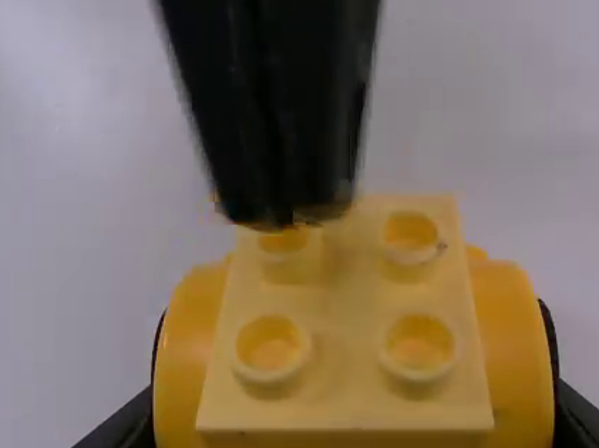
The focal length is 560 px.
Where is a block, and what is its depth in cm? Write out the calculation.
Pixel: (346, 383)
Opposite edges: (214, 345), (480, 345)
Size in the image = 480 - 214 = 266 px
Physical size: about 3.0 cm
Distance from the camera = focal length * physical size / size in the image = 560 * 3.0 / 266 = 6.3 cm
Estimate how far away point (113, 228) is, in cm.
13.8
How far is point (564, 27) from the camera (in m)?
0.19
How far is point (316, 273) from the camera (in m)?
0.07
